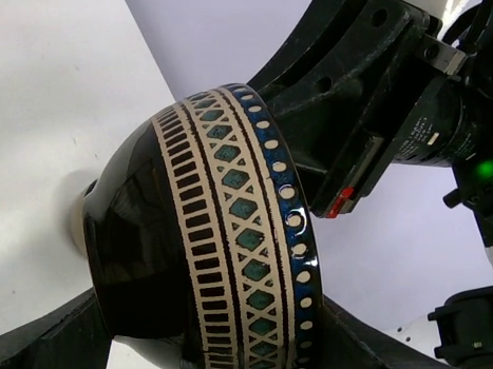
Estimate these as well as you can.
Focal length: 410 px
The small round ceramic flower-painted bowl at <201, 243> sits 47 mm from the gripper's fingertips.
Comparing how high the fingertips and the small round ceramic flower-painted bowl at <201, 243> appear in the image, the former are lower.
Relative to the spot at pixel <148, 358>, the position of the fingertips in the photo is higher.
